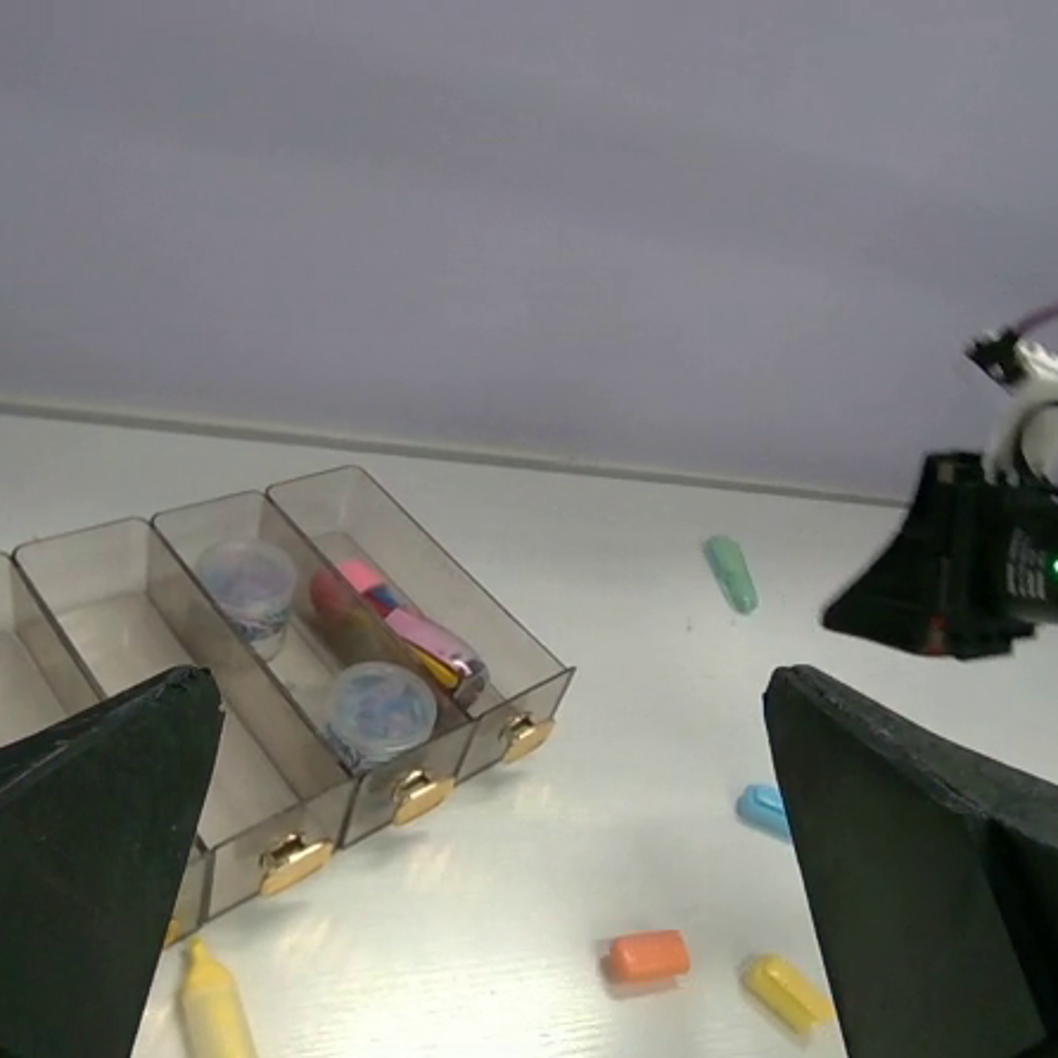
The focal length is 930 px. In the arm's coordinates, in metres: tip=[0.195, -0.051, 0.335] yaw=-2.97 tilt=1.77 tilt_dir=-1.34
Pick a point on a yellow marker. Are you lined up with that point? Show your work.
Yellow marker: pixel (221, 1042)
Where the gripper would land, going straight down: below the picture
Gap right in the picture: about -0.039 m
Gap up in the picture: about 0.077 m
Picture right, in the arm's axes = (cos(yaw), sin(yaw)) = (cos(-2.97), sin(-2.97)) = (-0.985, -0.171)
Picture up, in the arm's axes = (-sin(yaw), cos(yaw)) = (0.171, -0.985)
Move = gap right * picture right + gap up * picture up = -0.039 * (-0.985, -0.171) + 0.077 * (0.171, -0.985) = (0.052, -0.069) m
Goal = tip + move = (0.195, -0.051) + (0.052, -0.069) = (0.247, -0.120) m
Distance to move = sqrt(0.052^2 + (-0.069)^2) = 0.086 m
Lined up (within 0.02 m)? 0.086 >= 0.02, so no
